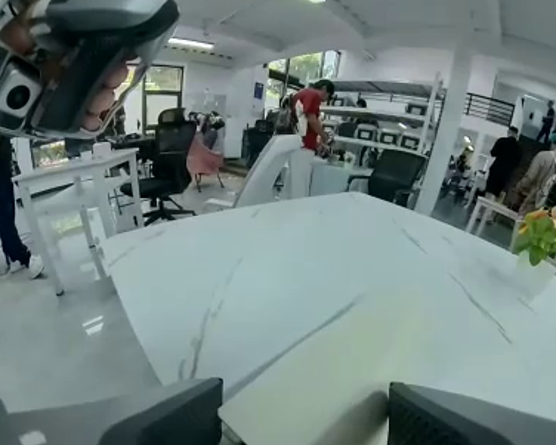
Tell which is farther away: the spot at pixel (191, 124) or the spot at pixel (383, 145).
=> the spot at pixel (383, 145)
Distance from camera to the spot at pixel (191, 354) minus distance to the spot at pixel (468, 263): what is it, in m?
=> about -0.18 meters
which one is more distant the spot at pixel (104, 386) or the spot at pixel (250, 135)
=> the spot at pixel (250, 135)
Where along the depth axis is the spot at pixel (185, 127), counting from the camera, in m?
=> about 2.16 meters
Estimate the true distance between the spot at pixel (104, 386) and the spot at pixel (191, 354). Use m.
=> about 1.17 meters
